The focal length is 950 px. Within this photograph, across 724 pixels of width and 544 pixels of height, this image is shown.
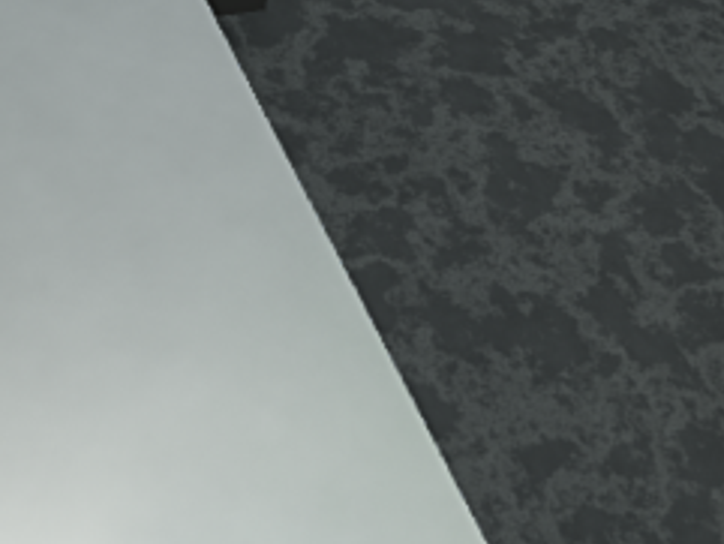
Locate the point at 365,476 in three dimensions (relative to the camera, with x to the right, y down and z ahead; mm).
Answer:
(1, 106, 502)

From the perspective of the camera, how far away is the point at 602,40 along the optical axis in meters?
2.072

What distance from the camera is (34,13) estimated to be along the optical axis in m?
0.643

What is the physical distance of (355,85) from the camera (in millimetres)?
1825

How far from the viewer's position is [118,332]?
518mm

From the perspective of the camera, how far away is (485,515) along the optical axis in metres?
1.376

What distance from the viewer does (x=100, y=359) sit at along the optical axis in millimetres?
506

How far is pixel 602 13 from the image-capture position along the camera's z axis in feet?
6.985

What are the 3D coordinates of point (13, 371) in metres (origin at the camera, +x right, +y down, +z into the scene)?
(-0.182, 0.051, 0.491)

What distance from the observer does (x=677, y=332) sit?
1646 mm

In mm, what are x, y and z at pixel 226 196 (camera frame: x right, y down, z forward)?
(-85, -47, 588)

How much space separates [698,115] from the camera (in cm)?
199.2
